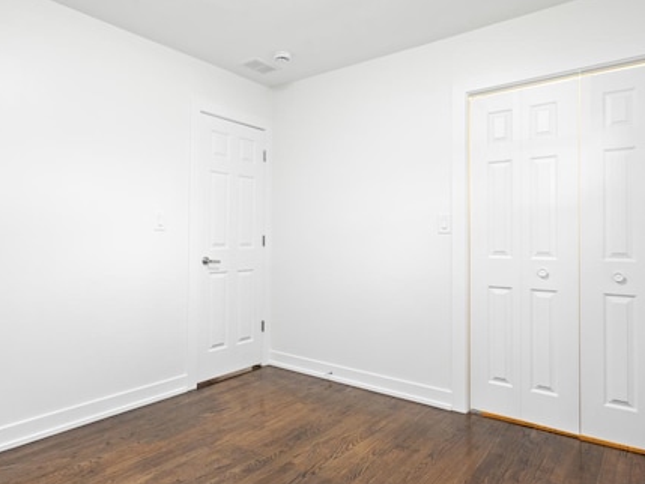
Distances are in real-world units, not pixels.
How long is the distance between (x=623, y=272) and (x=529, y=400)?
99 cm

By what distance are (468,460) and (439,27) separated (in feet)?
8.95

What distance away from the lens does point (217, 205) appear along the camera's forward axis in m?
3.77

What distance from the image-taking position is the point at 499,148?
311 cm

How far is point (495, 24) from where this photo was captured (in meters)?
3.08

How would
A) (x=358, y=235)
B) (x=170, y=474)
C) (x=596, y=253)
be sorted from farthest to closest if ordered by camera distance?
(x=358, y=235), (x=596, y=253), (x=170, y=474)

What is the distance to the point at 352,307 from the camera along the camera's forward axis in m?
3.79

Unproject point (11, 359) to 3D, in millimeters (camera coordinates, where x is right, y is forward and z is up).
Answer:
(-1800, 2503, -680)

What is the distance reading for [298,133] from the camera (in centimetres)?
413

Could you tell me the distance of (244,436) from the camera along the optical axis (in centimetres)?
273

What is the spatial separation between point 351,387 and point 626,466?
5.99ft

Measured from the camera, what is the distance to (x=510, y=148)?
121 inches

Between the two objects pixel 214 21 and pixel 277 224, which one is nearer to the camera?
pixel 214 21

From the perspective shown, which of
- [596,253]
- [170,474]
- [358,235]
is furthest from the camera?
[358,235]

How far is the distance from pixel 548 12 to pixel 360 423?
2884 millimetres

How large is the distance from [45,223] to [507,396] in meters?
3.17

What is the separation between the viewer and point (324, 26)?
306cm

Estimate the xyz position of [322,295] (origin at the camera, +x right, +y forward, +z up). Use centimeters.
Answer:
(-1, 397, -47)

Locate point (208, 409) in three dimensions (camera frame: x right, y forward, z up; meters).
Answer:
(-0.81, 3.15, -1.18)

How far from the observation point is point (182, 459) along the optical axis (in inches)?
95.6

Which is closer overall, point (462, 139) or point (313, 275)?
point (462, 139)

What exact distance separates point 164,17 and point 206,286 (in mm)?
2028

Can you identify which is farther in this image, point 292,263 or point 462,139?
point 292,263
